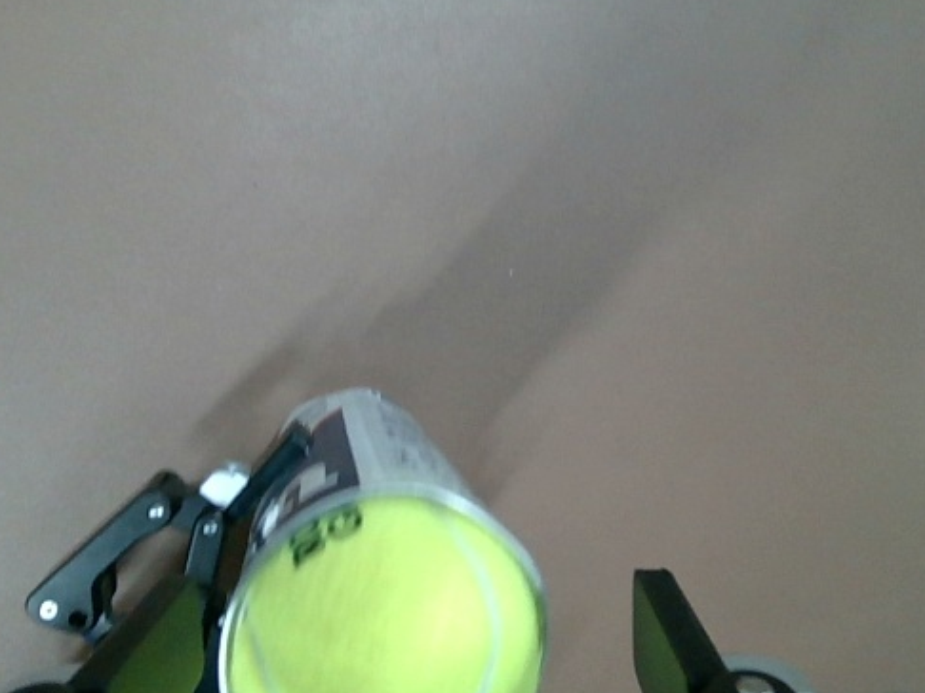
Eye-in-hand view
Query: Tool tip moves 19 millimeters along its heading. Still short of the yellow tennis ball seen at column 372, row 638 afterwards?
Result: No
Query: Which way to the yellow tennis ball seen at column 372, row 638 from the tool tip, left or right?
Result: Left
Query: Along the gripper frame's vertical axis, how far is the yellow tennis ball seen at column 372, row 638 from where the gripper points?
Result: 17 millimeters down
